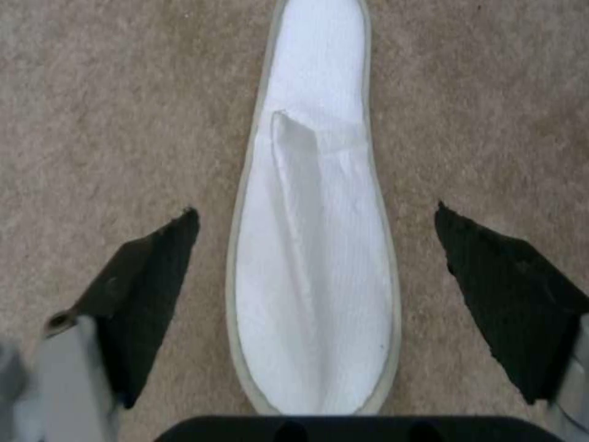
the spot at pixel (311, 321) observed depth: 167 mm
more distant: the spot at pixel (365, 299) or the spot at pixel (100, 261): the spot at pixel (100, 261)
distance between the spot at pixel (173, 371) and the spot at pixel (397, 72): 253 mm
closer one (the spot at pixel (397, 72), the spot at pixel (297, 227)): the spot at pixel (297, 227)
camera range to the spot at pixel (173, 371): 188 mm
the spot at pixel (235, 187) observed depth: 228 mm
